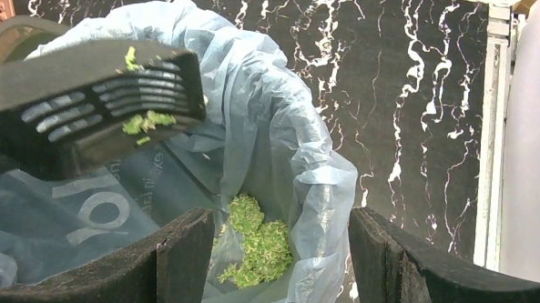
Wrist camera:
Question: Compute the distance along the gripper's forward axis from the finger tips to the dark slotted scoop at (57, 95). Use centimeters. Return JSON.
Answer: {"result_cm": 5.3}

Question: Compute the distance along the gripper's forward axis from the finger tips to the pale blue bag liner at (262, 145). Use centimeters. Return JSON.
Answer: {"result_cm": 11.4}

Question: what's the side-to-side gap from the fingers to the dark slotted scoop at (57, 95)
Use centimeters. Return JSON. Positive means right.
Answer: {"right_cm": -10.0}

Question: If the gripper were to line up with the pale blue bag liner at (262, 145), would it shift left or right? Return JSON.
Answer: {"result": "left"}

